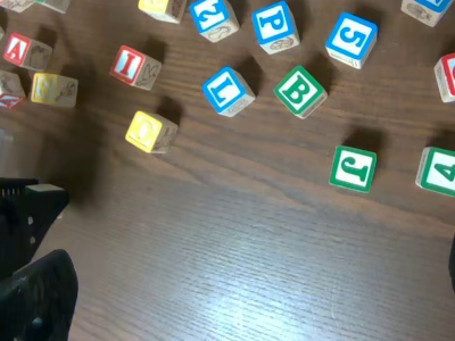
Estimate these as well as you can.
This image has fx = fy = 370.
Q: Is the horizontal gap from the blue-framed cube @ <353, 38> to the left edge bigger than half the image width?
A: Yes
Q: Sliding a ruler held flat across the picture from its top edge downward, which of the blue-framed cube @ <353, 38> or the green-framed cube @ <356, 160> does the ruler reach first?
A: The blue-framed cube
